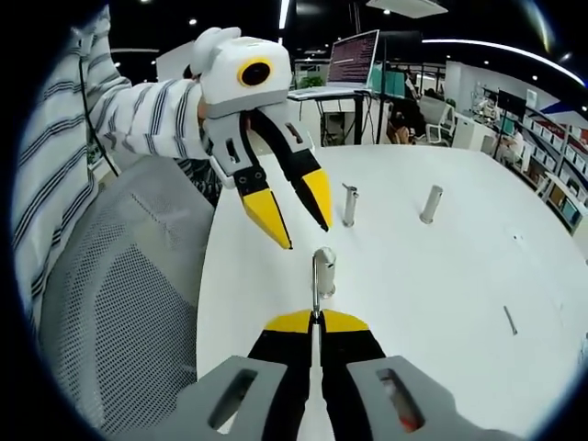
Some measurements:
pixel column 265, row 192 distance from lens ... 13.6 centimeters
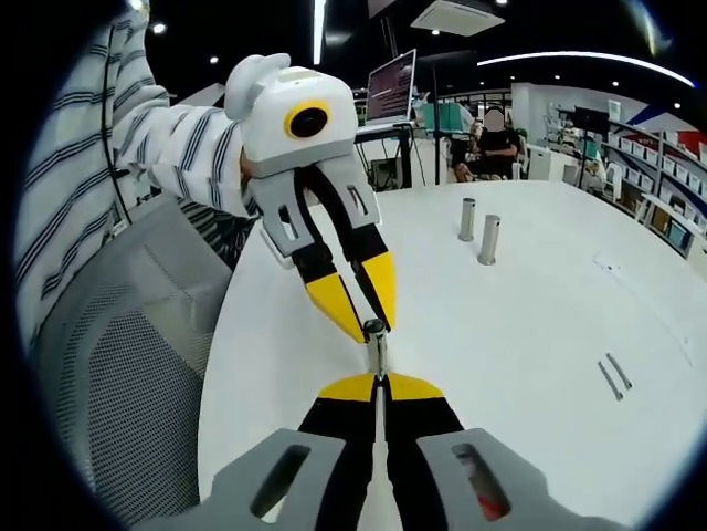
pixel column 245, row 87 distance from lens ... 9.0 centimeters
